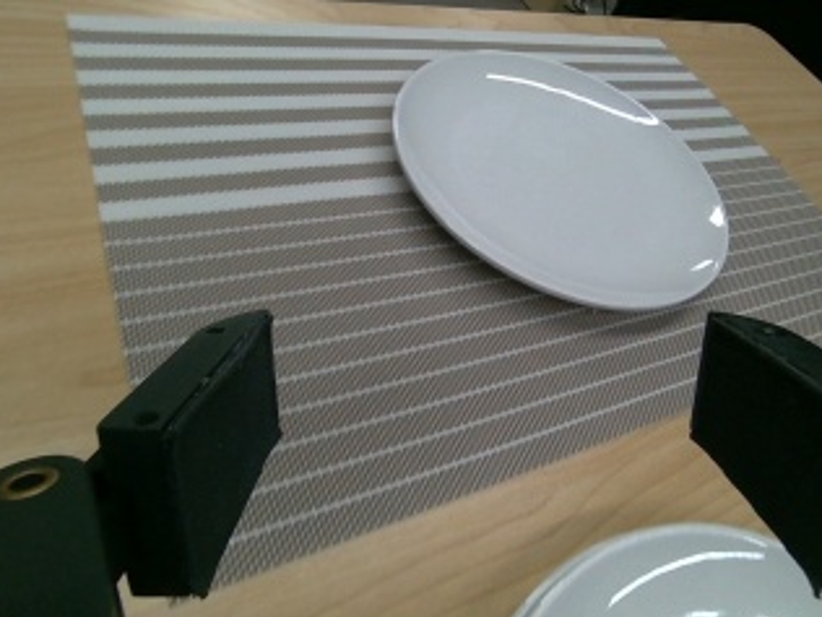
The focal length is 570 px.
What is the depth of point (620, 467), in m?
0.236
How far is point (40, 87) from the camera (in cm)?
26.1
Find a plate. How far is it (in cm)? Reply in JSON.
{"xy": [555, 170], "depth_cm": 33.7}
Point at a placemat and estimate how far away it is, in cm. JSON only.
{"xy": [279, 235], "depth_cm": 25.3}
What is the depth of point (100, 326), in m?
0.205
